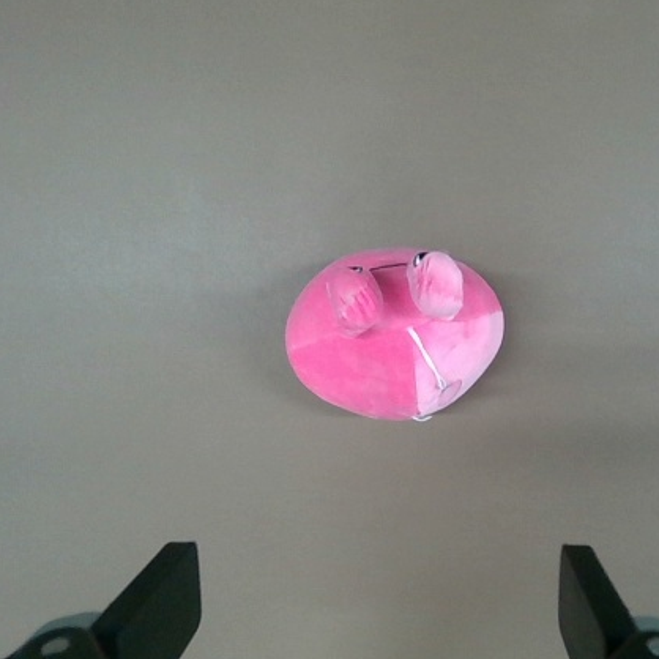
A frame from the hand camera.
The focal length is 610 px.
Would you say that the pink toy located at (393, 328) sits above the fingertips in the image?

Yes.

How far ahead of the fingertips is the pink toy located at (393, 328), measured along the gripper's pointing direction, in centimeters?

31.1 cm.

